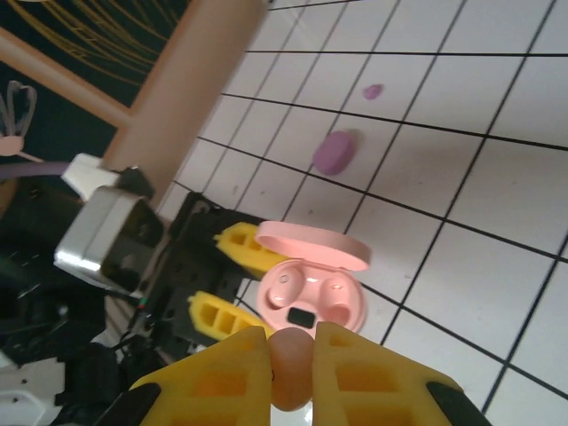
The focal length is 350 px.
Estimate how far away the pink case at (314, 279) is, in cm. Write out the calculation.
Real size ≈ 5.2 cm
Endpoints: (264, 276), (360, 283)
Size in pixels = √((360 - 264)² + (283 - 276)²) = 96 px
Depth = focal length × real size / size in pixels = 350 × 5.2 / 96 = 19.0 cm
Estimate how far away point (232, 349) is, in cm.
7.7
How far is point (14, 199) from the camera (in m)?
0.211
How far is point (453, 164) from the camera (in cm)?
37.7
